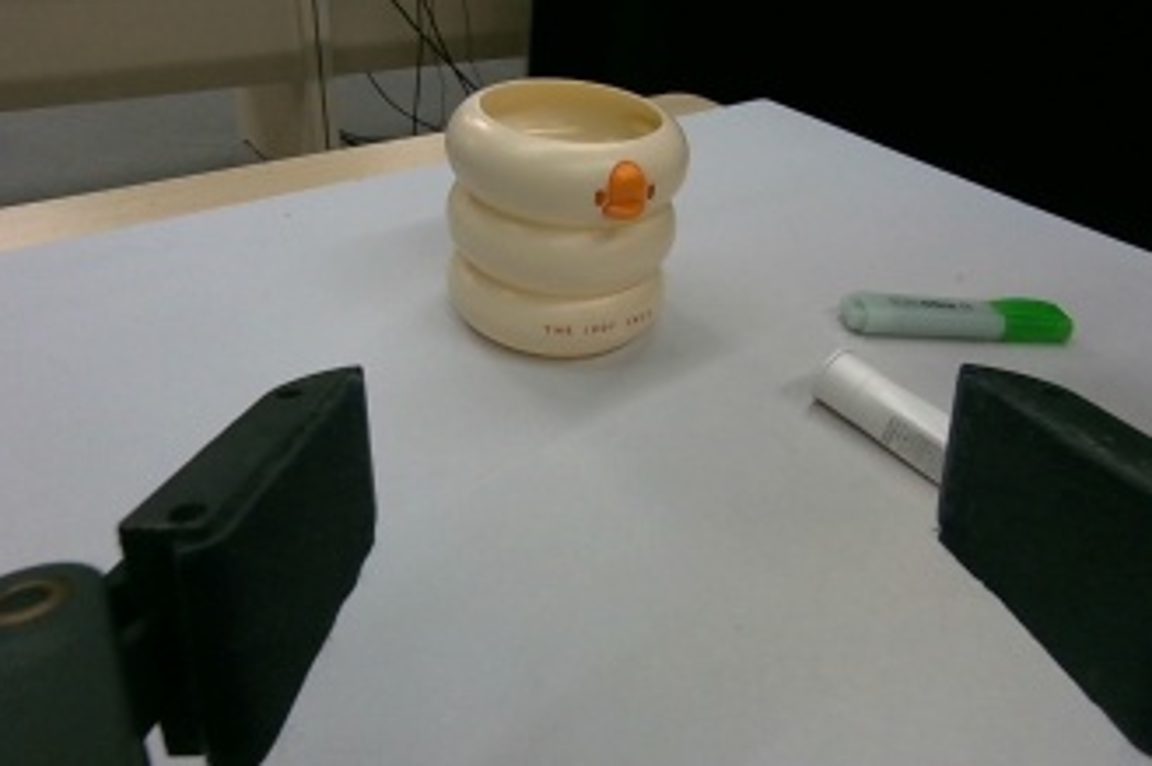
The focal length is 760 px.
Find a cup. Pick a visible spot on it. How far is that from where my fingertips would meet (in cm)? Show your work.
Where the fingertips would meet: at (667, 397), depth ≈ 11.2 cm
Cup: at (561, 211), depth ≈ 28.7 cm
Ahead = object depth - fingertip depth = 28.7 - 11.2 = 17.5 cm
Right of the fingertips ≈ -2.3 cm
Down from the fingertips ≈ -6.0 cm
Total distance = √(ahead² + right² + down²) = √(17.5² + (-2.3)² + (-6.0)²) = 18.6 cm
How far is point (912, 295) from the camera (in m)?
0.423
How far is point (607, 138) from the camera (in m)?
0.329
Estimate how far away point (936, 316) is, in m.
0.381
